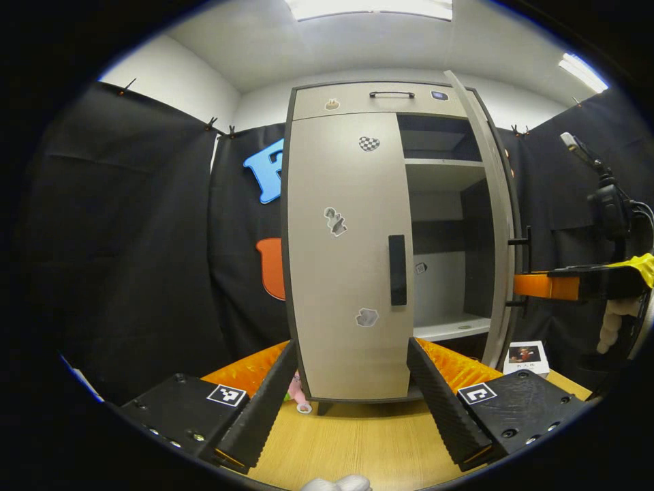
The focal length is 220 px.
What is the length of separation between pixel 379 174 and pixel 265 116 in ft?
4.593

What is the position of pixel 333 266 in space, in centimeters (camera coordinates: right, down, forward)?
(1.2, 4.7, 41.9)

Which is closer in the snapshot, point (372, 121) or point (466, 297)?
point (372, 121)

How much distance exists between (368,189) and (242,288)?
2.591 ft

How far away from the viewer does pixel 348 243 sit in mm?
415

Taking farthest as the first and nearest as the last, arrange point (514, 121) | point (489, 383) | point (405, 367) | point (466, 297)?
point (514, 121)
point (466, 297)
point (405, 367)
point (489, 383)

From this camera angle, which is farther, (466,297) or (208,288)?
(208,288)

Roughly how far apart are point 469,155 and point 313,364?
74.3 cm

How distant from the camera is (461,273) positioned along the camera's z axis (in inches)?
24.74

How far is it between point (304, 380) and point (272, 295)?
52.5 cm

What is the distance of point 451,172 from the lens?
43.6 centimetres

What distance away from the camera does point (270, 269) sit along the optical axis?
931 mm

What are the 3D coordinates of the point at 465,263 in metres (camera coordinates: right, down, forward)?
(0.464, 0.069, 0.625)

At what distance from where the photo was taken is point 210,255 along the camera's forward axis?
37.83 inches

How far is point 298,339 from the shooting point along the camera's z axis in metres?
0.437

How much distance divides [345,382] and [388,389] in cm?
11.1

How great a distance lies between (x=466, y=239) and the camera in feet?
2.007

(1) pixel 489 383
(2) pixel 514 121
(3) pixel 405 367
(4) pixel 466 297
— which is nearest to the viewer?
(1) pixel 489 383

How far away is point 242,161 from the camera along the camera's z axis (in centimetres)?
97.8

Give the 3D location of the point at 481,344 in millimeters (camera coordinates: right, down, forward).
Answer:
(391, 296, 407)

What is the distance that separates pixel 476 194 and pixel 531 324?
86.6 cm

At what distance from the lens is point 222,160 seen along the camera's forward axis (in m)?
0.970

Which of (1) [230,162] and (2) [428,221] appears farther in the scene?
(1) [230,162]
